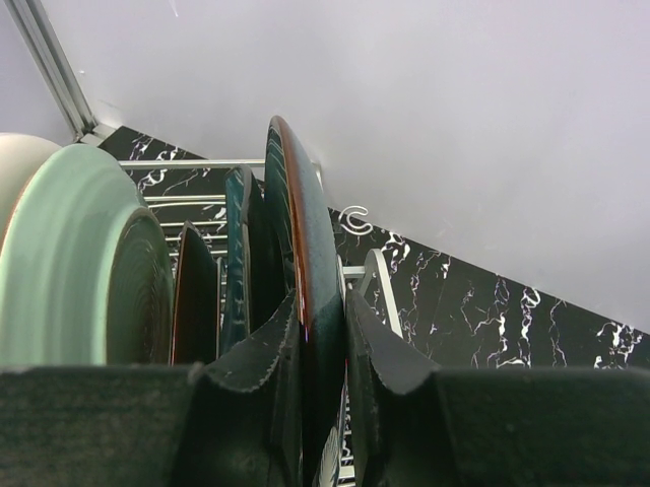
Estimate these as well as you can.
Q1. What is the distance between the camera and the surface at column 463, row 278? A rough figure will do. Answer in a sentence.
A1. The range from the camera to the surface at column 463, row 278 is 23 in.

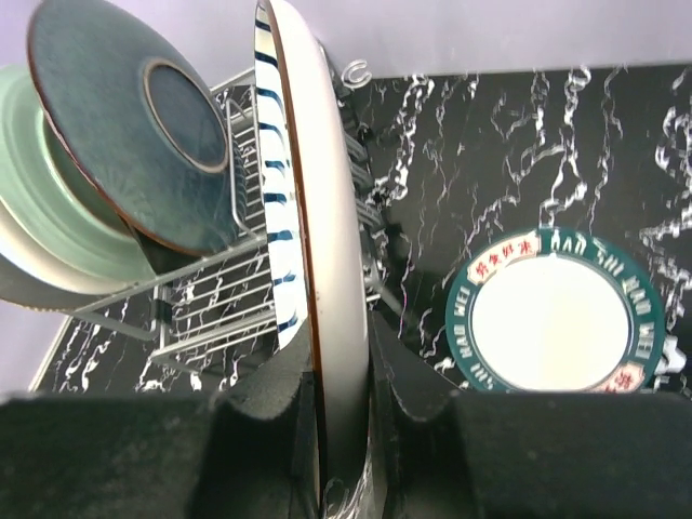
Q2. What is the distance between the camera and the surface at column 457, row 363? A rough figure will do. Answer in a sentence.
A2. The range from the camera to the surface at column 457, row 363 is 17 in.

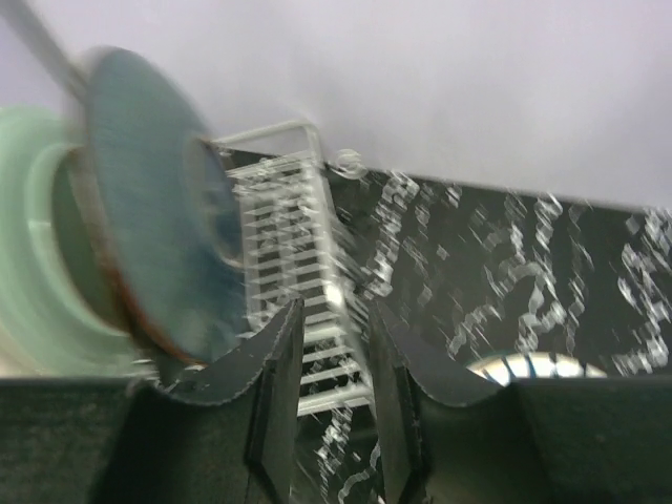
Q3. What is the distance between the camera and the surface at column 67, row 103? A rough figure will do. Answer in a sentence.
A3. The range from the camera to the surface at column 67, row 103 is 28 in.

